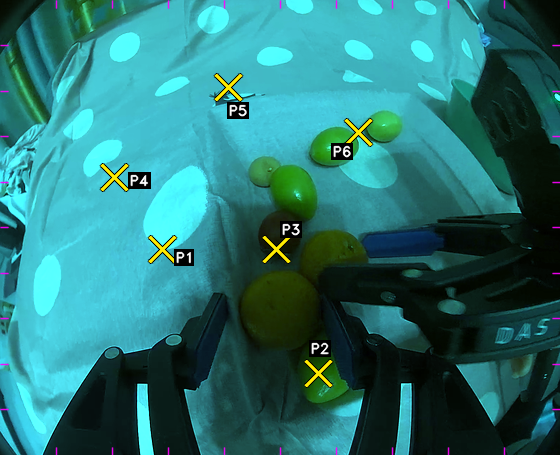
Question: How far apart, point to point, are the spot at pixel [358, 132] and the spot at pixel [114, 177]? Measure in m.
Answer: Around 0.285 meters

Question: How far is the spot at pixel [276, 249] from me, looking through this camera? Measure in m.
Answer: Around 0.144 meters

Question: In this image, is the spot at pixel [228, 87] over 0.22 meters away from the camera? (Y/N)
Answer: Y

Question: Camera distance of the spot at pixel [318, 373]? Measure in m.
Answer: Around 0.091 meters

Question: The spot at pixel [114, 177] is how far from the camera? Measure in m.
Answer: Around 0.198 meters

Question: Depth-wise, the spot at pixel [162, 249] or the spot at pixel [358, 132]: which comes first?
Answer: The spot at pixel [162, 249]

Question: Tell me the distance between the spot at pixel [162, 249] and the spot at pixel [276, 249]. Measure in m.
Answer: Around 0.084 meters

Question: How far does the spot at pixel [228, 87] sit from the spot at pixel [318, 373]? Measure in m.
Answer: Around 0.369 meters

